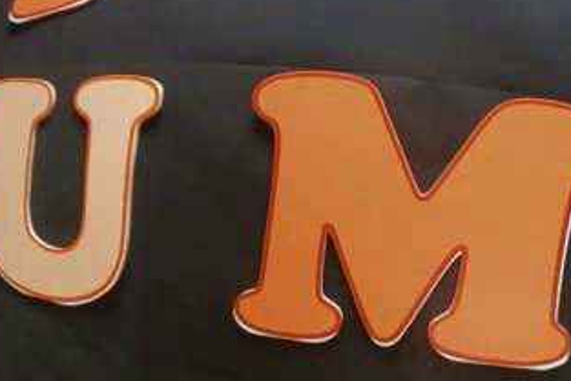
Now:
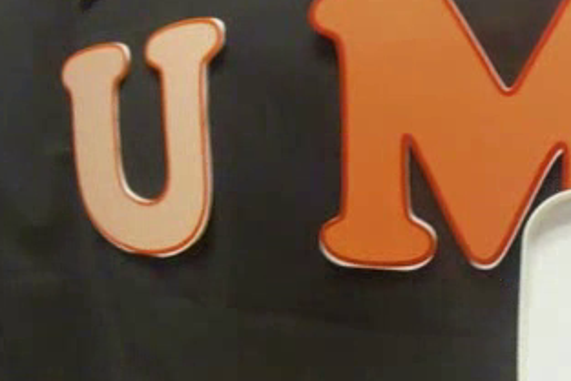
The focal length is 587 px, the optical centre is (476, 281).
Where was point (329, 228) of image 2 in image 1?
[243, 299]
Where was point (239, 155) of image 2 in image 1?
[160, 218]
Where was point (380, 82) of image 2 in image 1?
[310, 173]
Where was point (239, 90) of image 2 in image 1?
[168, 154]
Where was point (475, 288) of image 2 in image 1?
[371, 362]
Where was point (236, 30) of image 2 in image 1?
[173, 94]
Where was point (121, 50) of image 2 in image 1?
[47, 89]
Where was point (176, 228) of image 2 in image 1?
[83, 280]
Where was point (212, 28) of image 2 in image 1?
[150, 89]
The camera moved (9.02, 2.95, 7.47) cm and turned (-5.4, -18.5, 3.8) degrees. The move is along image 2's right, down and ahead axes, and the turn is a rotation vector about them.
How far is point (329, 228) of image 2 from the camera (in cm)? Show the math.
Same point in image 1: (243, 299)
Lens distortion: too large to triangulate
Depth ≈ 55.3 cm
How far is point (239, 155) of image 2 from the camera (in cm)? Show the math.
Same point in image 1: (160, 218)
Lens distortion: too large to triangulate
Depth ≈ 55.6 cm
